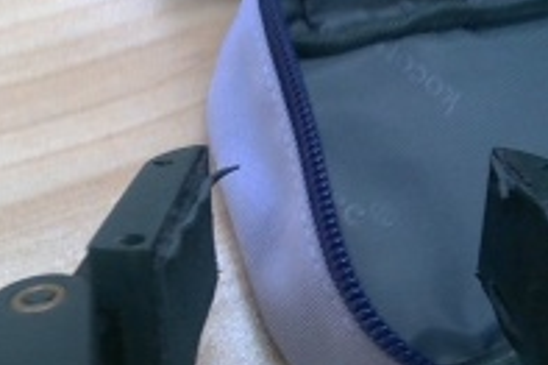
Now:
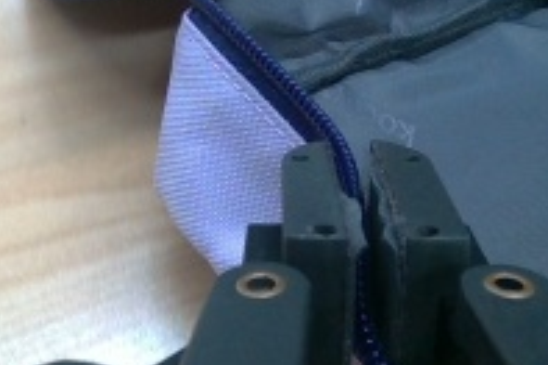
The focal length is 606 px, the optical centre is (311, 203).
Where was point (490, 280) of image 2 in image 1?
on the gripper
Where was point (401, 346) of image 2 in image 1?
on the gripper
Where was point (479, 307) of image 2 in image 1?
on the gripper
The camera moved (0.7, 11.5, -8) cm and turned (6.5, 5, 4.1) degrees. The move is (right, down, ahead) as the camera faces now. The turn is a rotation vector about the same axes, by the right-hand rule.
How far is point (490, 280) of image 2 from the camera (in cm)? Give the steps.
In image 1: it moves with the camera, so can't triangulate
Estimated depth ~ 7.7 cm
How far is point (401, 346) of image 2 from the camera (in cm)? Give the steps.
In image 1: it moves with the camera, so can't triangulate
Estimated depth ~ 8.6 cm
